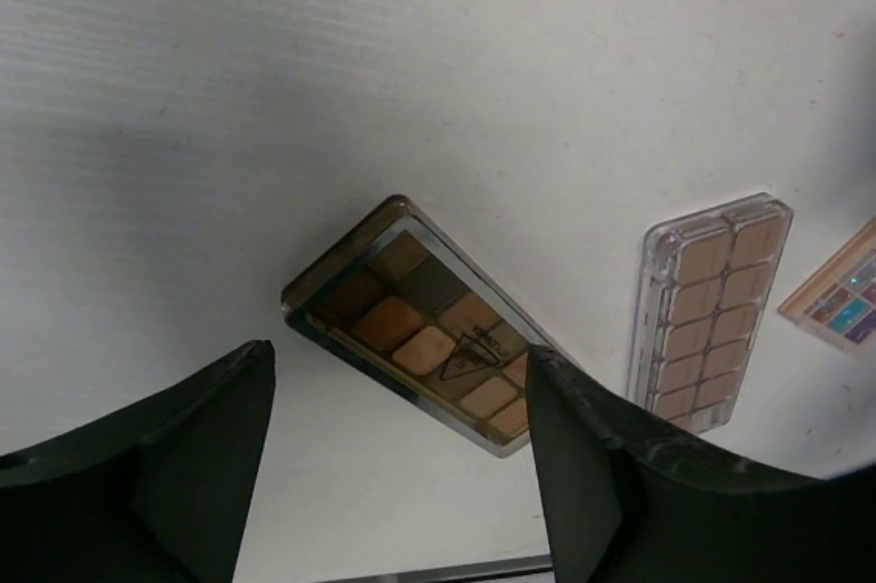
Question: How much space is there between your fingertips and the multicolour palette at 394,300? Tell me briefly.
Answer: Estimated at 2 in.

